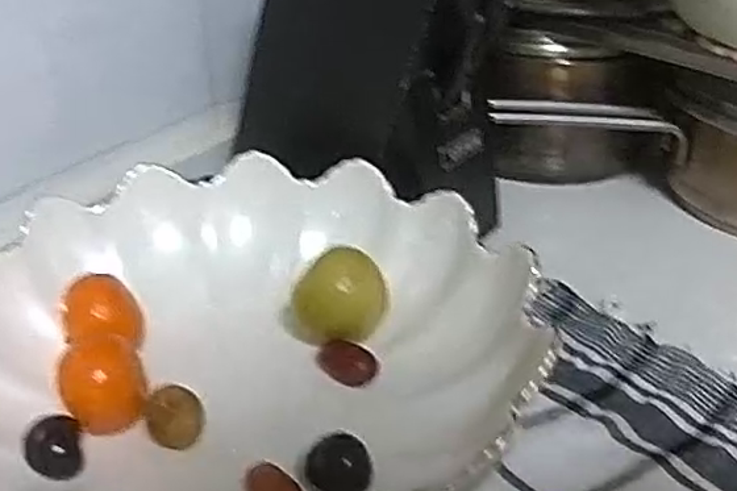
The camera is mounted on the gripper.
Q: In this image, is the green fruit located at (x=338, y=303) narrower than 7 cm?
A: yep
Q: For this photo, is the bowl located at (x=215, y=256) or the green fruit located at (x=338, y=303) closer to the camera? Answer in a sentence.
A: Comparing the bowl located at (x=215, y=256) with the green fruit located at (x=338, y=303), the nearer to the camera is the green fruit.
